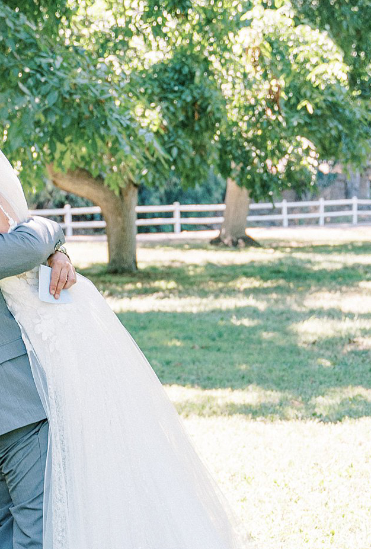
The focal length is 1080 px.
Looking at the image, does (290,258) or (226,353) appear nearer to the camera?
(226,353)

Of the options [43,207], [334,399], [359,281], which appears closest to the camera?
[334,399]

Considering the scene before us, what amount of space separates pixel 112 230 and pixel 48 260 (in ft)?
54.7

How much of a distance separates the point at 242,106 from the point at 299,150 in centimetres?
151

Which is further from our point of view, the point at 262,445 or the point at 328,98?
the point at 328,98

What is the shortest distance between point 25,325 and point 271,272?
17273 millimetres

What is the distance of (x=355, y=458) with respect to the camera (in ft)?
23.0

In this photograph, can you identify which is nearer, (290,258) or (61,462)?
(61,462)

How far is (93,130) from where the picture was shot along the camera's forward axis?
10.4 m

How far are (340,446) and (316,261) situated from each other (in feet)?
53.0

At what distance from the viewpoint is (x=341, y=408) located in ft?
28.3

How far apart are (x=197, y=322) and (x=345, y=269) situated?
823cm

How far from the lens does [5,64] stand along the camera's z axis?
32.8 ft

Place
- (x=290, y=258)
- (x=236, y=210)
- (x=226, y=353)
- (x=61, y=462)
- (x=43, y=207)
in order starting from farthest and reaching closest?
(x=43, y=207) → (x=236, y=210) → (x=290, y=258) → (x=226, y=353) → (x=61, y=462)

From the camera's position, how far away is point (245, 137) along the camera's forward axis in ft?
56.6

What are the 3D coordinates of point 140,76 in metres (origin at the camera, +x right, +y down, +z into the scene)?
(-0.64, -2.86, 15.51)

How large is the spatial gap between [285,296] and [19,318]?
13.1 m

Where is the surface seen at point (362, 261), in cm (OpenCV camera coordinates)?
(374, -30, 2339)

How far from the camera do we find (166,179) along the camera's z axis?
1821cm

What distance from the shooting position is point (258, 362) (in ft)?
35.6

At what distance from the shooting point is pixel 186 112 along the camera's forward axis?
16.3m

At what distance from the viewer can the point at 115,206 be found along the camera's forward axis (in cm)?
2012

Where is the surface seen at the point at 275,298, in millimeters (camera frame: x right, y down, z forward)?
(1331, 348, 16268)
